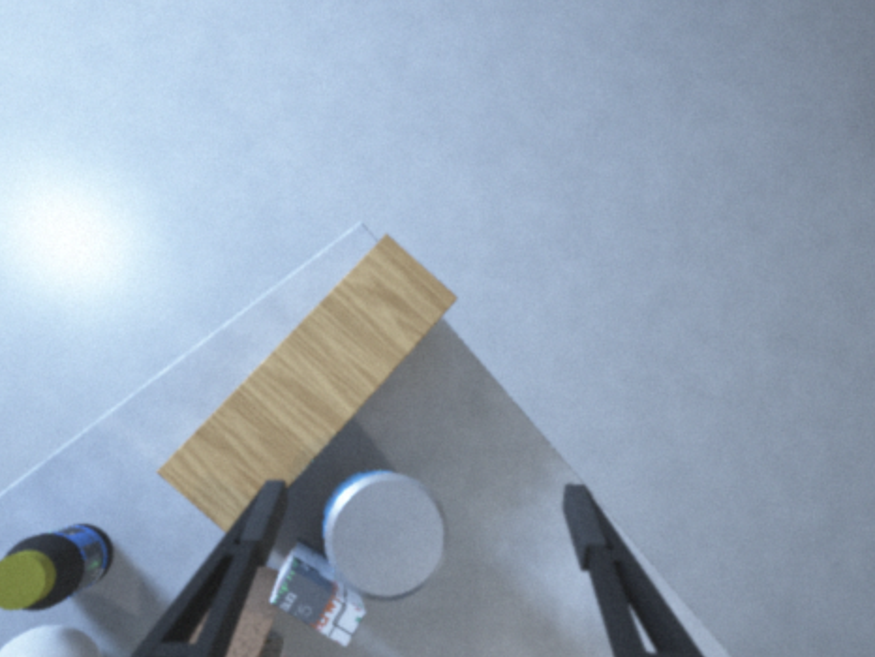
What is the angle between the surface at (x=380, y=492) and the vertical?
89°.

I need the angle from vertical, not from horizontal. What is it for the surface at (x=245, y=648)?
90°.

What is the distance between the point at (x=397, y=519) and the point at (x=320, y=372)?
11 centimeters.

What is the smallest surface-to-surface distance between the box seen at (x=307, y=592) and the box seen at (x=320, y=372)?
3 centimeters.

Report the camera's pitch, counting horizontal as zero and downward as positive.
73°.

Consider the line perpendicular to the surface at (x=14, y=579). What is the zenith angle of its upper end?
0°.

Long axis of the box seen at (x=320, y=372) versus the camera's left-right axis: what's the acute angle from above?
49°.

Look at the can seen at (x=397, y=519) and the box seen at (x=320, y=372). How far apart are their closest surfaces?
3 centimeters.

